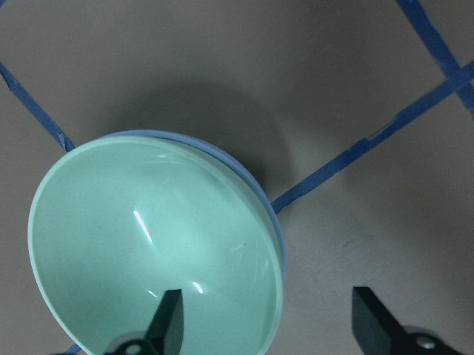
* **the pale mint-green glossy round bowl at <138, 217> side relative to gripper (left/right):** Left.
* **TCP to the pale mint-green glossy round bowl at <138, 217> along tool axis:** 10 cm.
